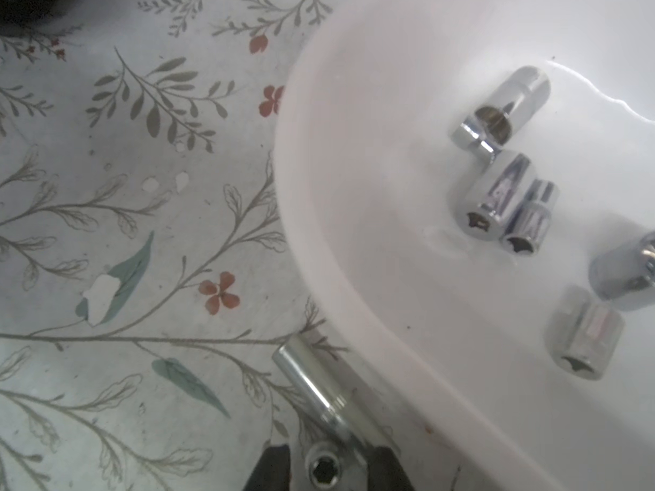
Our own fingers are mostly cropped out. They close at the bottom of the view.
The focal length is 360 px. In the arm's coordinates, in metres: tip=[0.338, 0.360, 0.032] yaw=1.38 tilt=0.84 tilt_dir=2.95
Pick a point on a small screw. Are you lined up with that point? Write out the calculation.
Small screw: at (325, 472)
Spot straight below the gripper: (327, 461)
Offset right in the image: about -0.001 m
Offset up in the image: about -0.002 m
Image right, in the arm's axes = (cos(yaw), sin(yaw)) = (cos(1.38), sin(1.38)) = (0.190, 0.982)
Image up, in the arm's axes = (-sin(yaw), cos(yaw)) = (-0.982, 0.190)
Move = offset right * image right + offset up * image up = -0.001 * (0.190, 0.982) + (-0.002) * (-0.982, 0.190) = (0.002, -0.001) m
Target = tip + move = (0.338, 0.360) + (0.002, -0.001) = (0.340, 0.359) m
Distance to move = sqrt(0.002^2 + (-0.001)^2) = 0.002 m
Lined up (within 0.02 m)? 0.002 < 0.02, so yes
